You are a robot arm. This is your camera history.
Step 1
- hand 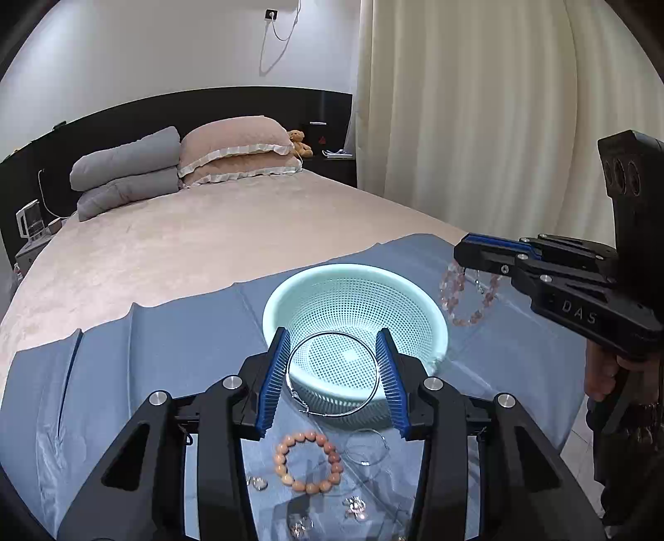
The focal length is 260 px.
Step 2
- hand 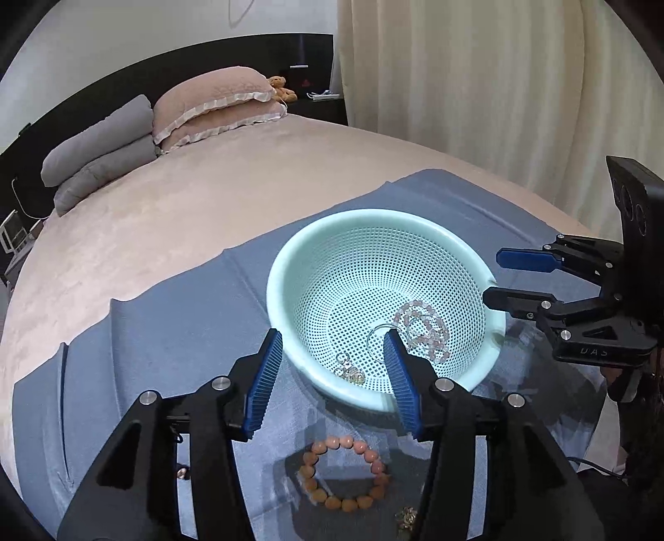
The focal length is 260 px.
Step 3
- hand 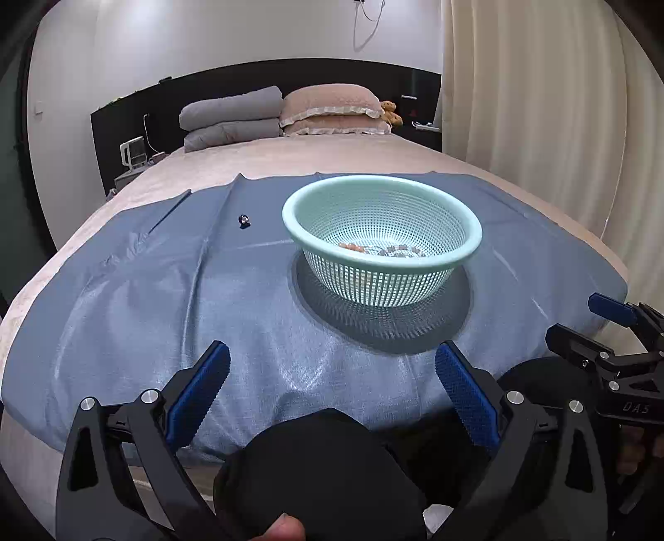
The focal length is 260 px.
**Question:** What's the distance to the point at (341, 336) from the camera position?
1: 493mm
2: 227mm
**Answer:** 2

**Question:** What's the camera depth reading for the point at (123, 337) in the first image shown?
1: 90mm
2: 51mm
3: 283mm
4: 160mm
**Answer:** 3

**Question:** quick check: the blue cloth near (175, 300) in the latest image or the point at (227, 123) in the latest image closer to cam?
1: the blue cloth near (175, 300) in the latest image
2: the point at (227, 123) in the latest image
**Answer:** 1

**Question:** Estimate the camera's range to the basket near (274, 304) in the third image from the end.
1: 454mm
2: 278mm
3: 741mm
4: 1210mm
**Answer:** 2

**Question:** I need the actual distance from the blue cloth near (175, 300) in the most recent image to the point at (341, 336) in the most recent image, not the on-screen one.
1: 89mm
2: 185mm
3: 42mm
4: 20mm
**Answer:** 2

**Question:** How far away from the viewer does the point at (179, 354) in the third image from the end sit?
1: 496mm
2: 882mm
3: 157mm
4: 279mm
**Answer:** 4

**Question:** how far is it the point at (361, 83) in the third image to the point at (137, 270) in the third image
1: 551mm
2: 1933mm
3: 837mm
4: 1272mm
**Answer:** 2

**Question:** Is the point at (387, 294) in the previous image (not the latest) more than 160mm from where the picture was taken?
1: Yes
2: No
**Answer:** 1

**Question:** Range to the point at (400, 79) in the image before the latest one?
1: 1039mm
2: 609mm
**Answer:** 1

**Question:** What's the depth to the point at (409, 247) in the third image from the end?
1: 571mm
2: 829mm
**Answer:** 1

